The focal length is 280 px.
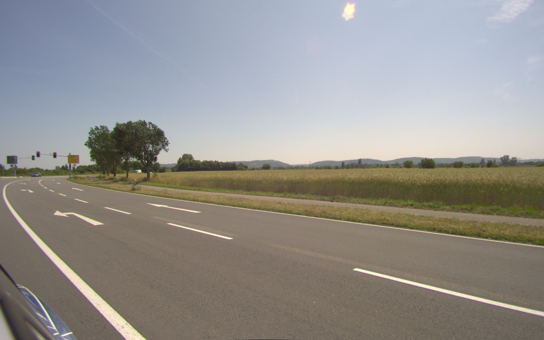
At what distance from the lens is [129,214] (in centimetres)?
1061

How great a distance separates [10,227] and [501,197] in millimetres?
17894

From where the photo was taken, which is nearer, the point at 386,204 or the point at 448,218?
the point at 448,218

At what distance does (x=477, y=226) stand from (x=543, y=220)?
3.97m

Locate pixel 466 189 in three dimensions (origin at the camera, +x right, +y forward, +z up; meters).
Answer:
(9.15, 13.01, -0.94)

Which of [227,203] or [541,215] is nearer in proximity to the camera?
[541,215]

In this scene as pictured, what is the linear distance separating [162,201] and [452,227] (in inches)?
550

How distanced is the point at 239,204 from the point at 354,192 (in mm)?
7471

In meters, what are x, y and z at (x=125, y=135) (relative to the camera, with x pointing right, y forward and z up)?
(-20.68, 40.97, 4.73)

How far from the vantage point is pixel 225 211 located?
456 inches

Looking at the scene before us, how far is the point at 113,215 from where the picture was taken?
10.5m

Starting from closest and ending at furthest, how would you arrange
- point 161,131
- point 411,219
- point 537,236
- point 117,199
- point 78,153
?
point 537,236
point 411,219
point 117,199
point 161,131
point 78,153

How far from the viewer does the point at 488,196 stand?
1245cm

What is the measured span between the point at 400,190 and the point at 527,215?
5.51 meters

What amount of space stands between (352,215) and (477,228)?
3475mm

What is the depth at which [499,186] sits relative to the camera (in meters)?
12.6

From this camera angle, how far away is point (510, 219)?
967 cm

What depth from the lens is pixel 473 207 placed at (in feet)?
37.5

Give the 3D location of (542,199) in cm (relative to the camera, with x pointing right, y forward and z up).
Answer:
(1091, 1122, -118)

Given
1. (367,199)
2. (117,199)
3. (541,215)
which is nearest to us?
(541,215)

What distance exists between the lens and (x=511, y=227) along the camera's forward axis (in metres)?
7.61

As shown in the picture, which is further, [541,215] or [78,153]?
[78,153]

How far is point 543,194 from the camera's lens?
11.2 metres
